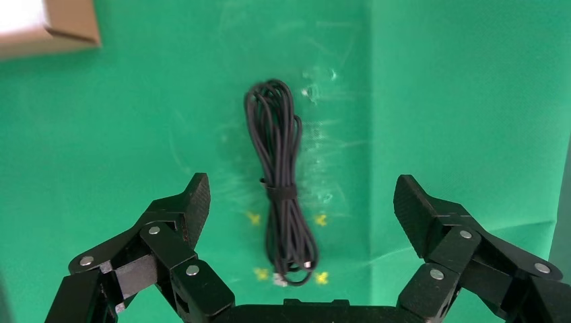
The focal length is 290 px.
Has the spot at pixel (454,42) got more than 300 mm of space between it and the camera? Nope
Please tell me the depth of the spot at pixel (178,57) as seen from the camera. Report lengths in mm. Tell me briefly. Roughly 254 mm.
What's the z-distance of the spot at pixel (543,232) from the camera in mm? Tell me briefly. 249 mm, roughly.
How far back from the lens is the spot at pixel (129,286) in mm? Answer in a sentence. I'd say 101 mm.
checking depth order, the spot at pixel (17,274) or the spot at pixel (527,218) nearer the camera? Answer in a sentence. That would be the spot at pixel (527,218).
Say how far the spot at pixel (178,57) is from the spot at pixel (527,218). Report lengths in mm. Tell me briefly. About 331 mm apart.
